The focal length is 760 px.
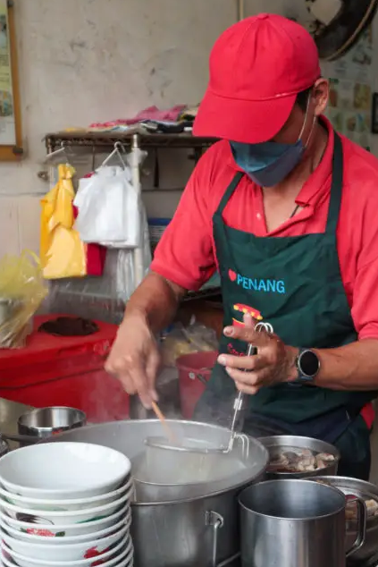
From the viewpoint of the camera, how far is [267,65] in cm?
165

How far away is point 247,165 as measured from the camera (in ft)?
6.00

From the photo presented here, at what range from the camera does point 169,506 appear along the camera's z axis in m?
1.09

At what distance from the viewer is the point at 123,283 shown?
359cm

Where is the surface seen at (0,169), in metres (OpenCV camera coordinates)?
(-0.86, -0.52, 3.57)

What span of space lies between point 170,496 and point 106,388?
82.3 inches

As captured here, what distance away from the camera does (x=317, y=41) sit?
5196 mm

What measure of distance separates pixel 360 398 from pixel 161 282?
2.08ft

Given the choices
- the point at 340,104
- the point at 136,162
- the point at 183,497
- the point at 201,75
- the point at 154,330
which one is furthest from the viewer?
the point at 340,104

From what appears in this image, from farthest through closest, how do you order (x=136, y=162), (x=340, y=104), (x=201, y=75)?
(x=340, y=104)
(x=201, y=75)
(x=136, y=162)

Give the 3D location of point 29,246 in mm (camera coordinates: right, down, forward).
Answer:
(-774, -177, 3734)

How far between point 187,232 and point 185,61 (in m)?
2.56

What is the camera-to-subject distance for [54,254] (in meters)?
3.54

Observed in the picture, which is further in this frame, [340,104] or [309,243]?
[340,104]

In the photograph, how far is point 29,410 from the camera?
2241 mm

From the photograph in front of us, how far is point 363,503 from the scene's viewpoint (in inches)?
49.0

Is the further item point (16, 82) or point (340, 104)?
point (340, 104)

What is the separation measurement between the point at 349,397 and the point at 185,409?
183 cm

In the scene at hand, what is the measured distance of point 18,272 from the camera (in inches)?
121

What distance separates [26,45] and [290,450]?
2737 mm

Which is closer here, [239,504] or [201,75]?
[239,504]

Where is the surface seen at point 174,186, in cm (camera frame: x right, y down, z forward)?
(-8, -56, 448)

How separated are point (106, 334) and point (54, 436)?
70.4 inches
